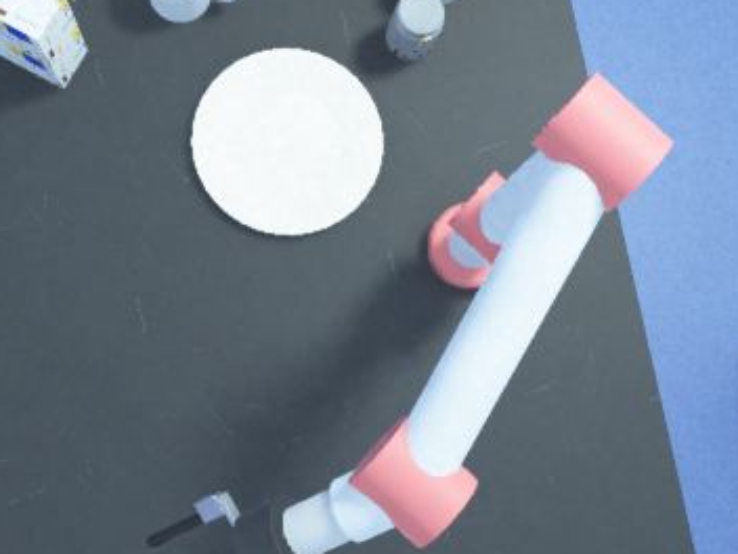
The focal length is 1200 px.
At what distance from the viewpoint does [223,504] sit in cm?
114.8

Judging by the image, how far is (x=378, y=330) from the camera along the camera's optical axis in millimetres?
1494

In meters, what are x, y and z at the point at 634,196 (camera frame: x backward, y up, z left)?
(-2.480, 0.168, -0.552)

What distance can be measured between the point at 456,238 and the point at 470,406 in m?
0.421

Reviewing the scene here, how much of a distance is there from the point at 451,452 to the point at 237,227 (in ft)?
1.768

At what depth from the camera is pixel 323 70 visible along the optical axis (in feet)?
4.959

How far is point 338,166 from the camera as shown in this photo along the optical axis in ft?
4.945

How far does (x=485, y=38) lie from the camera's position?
155.2 cm

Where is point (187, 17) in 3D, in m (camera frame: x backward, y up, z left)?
(-1.499, 0.324, 0.227)

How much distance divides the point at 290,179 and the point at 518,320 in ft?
1.826

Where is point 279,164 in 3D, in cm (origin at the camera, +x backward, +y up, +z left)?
(-150.0, 14.0, 11.1)

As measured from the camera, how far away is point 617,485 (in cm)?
150.4

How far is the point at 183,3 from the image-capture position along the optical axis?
144.3 cm

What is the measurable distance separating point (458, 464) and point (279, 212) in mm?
520

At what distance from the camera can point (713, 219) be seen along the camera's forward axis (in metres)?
2.493

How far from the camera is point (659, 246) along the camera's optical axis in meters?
2.473
